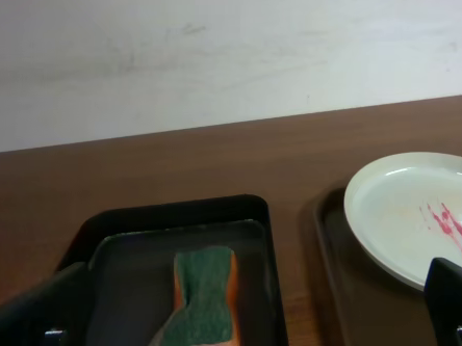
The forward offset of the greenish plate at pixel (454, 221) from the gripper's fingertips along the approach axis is 8.0in.
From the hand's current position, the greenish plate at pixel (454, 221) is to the right.
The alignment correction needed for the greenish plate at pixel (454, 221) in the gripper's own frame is 7.5in to the right and 5.1in down.
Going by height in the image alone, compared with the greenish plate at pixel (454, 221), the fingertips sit lower.
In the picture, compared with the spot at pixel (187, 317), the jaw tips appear higher.
